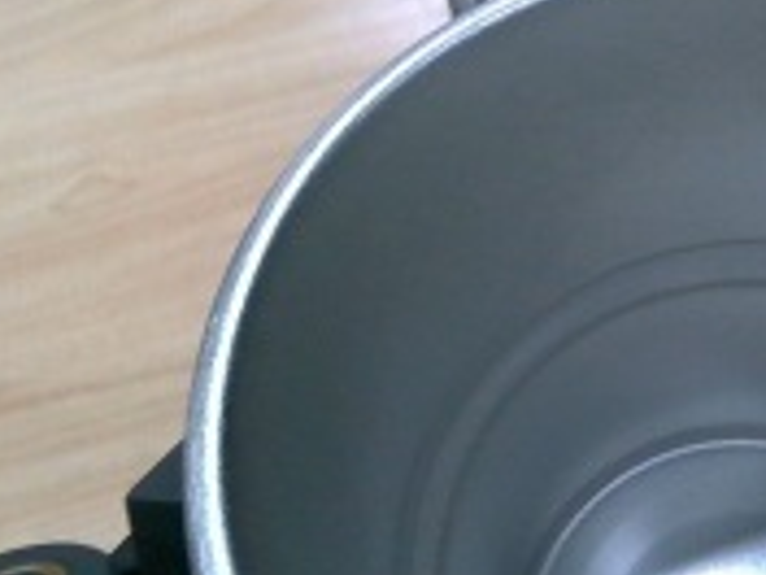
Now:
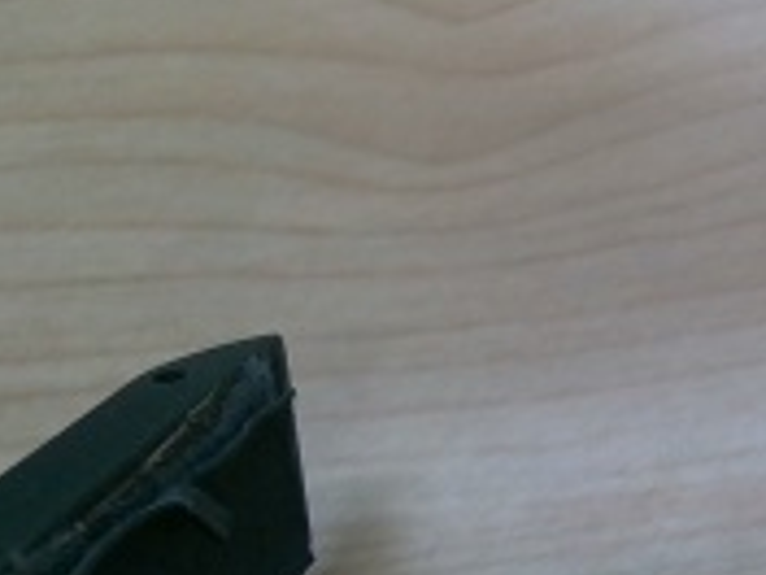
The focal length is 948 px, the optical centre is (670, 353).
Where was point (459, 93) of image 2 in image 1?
out of view
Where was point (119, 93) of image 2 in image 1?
out of view
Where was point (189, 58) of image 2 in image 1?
out of view
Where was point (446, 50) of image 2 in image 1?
out of view
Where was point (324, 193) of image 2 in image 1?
out of view
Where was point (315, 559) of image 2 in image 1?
out of view
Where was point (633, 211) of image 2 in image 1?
out of view
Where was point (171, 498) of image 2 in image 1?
on the gripper
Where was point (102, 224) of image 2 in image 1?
out of view
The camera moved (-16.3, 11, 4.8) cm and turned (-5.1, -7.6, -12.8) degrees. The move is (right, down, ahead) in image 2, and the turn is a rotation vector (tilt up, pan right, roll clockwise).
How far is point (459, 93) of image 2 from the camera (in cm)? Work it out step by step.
Same point in image 1: out of view, so can't triangulate
Depth: about 13.1 cm
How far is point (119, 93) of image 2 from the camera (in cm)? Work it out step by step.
Same point in image 1: out of view, so can't triangulate
Depth: about 13.1 cm
